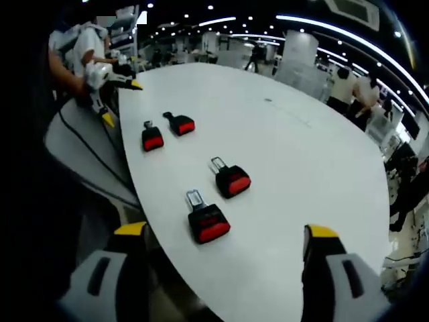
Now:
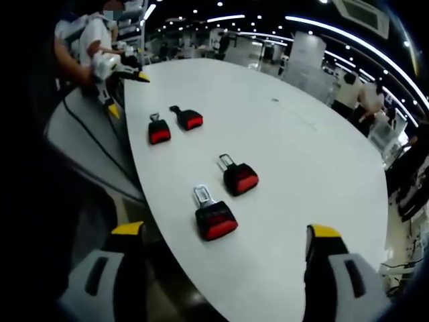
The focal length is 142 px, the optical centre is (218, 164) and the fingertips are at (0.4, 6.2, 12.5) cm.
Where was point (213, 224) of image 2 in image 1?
[205, 226]
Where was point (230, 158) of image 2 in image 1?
[222, 161]
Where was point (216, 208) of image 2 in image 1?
[208, 211]
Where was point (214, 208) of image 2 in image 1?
[207, 210]
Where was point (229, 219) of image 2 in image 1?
[221, 221]
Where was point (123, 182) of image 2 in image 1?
[119, 189]
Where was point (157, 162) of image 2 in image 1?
[151, 168]
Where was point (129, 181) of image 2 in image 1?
[124, 188]
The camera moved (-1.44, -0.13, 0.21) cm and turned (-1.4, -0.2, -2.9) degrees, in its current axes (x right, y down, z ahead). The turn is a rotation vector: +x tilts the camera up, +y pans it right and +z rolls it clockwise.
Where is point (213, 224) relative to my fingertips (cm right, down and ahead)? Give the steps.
In image 1: (205, 226)
Lens distortion: too large to triangulate
Depth ~ 18.3 cm
Right of the camera ~ -0.8 cm
Down from the camera ~ 8.2 cm
From the fingertips = (right, down, depth) - fingertips = (-0.8, 8.2, 18.3) - (0.4, 6.2, 12.5) = (-1.2, 2.0, 5.8) cm
If I closed now, would that point be between the fingertips? no
